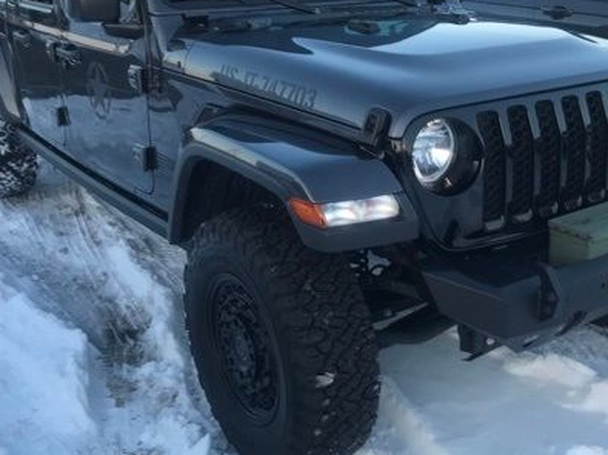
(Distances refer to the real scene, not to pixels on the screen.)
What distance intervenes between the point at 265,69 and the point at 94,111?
1.49m

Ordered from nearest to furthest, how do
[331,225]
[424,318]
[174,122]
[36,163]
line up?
[331,225] < [424,318] < [174,122] < [36,163]

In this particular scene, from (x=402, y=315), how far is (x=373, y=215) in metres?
0.82

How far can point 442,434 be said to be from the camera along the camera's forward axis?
9.84 feet

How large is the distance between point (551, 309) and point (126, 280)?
2679mm

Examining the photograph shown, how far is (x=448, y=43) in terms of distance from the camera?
2967 mm

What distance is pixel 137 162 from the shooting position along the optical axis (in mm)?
3780

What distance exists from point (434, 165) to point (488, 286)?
0.41 metres

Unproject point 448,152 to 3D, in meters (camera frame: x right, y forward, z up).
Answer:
(0.44, 2.51, 0.23)

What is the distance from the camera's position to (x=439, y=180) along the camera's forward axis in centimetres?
252

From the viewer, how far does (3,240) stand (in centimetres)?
512

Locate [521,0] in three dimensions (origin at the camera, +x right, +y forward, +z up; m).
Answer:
(1.61, 5.98, 1.69)

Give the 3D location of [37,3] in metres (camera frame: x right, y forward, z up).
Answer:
(-1.46, 4.57, 1.23)

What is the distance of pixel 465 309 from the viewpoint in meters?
2.42

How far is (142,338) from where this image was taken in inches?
154

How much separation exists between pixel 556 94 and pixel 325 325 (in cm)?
107

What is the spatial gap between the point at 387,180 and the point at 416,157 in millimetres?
130

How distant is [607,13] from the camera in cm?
554

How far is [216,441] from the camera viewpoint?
311cm

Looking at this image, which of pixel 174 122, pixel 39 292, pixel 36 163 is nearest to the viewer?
pixel 174 122

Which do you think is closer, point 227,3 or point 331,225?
point 331,225

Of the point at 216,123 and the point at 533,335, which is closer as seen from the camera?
the point at 533,335

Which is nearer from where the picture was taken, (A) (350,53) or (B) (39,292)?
(A) (350,53)
